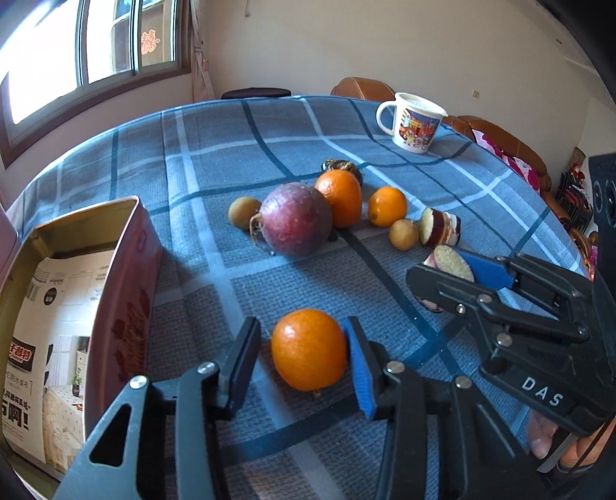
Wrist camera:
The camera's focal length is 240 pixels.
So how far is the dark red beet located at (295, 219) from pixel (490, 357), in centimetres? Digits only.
12

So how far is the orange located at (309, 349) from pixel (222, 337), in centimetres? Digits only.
5

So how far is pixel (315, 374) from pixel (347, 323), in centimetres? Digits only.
3

